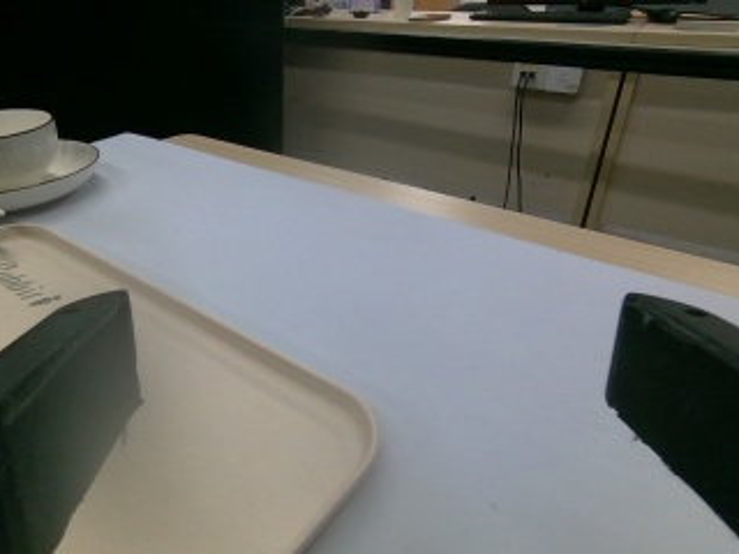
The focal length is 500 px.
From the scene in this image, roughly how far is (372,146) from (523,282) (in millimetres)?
1424

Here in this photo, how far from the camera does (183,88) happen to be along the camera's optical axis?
113.4 cm

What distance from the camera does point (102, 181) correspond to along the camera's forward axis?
511 mm

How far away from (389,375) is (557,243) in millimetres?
258

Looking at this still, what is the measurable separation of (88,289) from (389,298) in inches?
8.14

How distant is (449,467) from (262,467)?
0.273ft

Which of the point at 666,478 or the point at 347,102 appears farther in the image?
the point at 347,102

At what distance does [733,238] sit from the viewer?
134.3 cm

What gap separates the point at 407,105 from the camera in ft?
5.21

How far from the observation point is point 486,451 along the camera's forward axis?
9.28 inches

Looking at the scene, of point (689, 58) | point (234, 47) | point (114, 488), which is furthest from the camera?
point (234, 47)

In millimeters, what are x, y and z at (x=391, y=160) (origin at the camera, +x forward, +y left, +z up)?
(1699, -70, 392)

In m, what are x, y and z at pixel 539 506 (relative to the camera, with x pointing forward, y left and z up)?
(0.213, -0.069, -0.095)

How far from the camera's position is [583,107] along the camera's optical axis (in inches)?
53.77

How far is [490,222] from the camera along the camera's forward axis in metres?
0.50

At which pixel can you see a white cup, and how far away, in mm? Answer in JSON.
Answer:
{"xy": [8, 139], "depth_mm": 409}

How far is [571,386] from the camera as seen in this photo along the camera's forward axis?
276mm

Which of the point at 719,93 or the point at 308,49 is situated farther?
the point at 308,49
